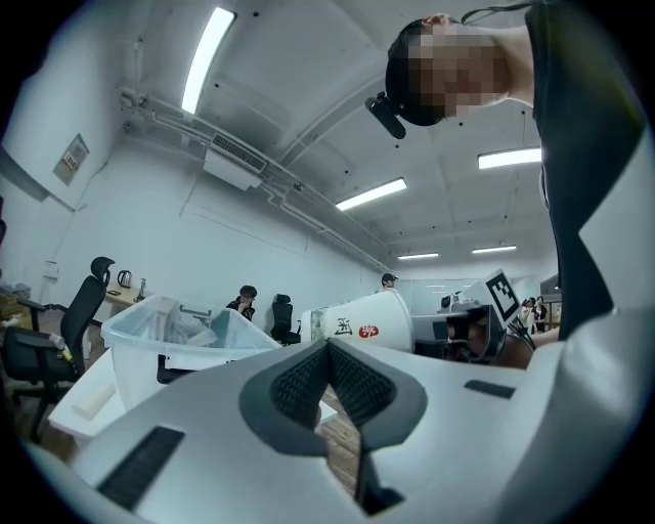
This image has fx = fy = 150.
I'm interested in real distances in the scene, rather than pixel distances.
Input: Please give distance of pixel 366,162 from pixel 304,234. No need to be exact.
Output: About 2.2 meters
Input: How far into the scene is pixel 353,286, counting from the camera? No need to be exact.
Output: About 5.1 meters
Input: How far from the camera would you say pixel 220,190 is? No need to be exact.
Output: About 2.5 meters
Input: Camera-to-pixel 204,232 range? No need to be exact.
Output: About 2.3 meters
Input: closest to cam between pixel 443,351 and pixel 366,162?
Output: Pixel 443,351
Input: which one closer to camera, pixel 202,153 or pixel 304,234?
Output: Pixel 202,153
